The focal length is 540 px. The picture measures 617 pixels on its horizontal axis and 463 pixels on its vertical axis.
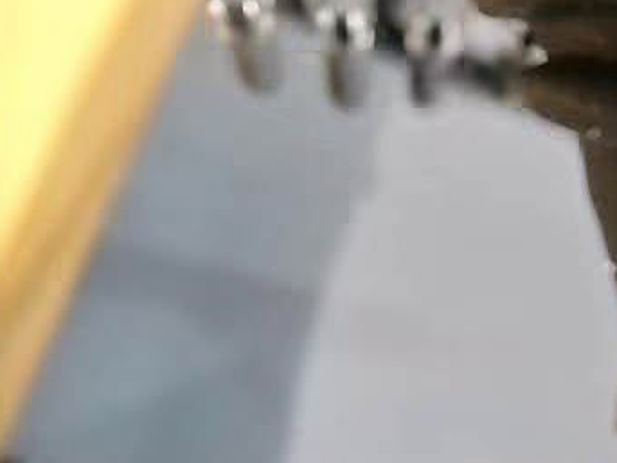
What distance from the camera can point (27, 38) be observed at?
0.265 m

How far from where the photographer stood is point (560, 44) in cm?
5.9

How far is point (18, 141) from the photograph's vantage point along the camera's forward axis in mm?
297

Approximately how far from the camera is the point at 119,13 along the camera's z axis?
1.217ft

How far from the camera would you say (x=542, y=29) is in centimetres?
5.9

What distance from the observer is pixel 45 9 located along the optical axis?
27.0 cm

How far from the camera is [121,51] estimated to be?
1.323 feet

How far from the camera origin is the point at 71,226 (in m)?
0.437

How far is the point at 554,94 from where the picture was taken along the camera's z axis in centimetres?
6.1
